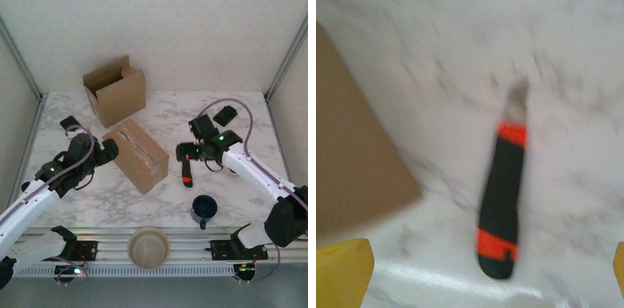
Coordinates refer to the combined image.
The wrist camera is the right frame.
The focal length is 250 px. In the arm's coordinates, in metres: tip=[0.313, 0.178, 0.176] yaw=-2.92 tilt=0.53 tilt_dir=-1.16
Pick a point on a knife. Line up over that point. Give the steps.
Knife: at (502, 199)
Spot straight below the gripper: (511, 208)
Error right in the picture ~ -0.008 m
Error up in the picture ~ 0.008 m
Picture right, in the arm's axes = (cos(yaw), sin(yaw)) = (cos(-2.92), sin(-2.92)) = (-0.976, -0.220)
Picture up, in the arm's axes = (-sin(yaw), cos(yaw)) = (0.220, -0.976)
Move = error right * picture right + error up * picture up = -0.008 * (-0.976, -0.220) + 0.008 * (0.220, -0.976) = (0.010, -0.006) m
Target = tip + move = (0.313, 0.178) + (0.010, -0.006) = (0.323, 0.172) m
Length of the move = sqrt(0.010**2 + (-0.006)**2) = 0.012 m
Lined up before the move (within 0.02 m)? 0.012 < 0.02, so yes
